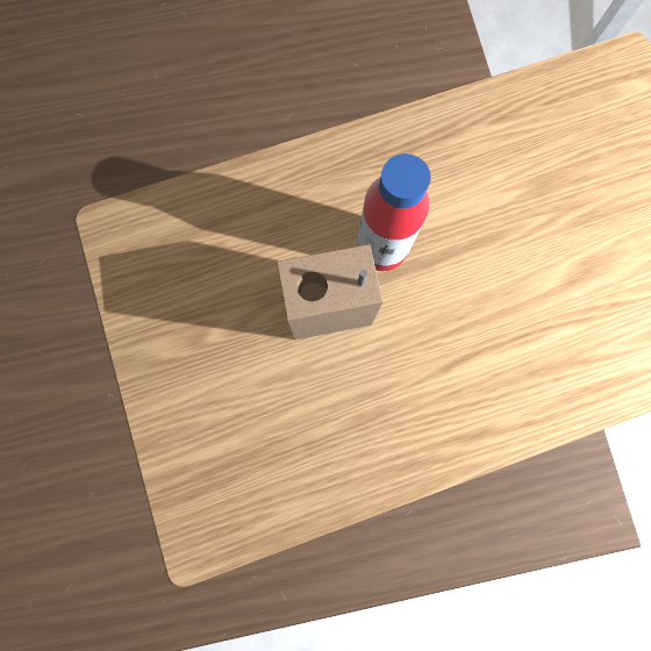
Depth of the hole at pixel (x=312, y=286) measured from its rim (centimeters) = 2.7
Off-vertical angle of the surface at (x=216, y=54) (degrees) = 90
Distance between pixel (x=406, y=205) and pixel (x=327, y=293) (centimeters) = 7.5
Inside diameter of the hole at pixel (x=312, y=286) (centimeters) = 2.1
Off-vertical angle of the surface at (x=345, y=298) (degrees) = 90
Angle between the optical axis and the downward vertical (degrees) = 11
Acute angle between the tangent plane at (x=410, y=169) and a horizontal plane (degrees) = 0
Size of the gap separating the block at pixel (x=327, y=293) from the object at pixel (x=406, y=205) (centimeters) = 1.2
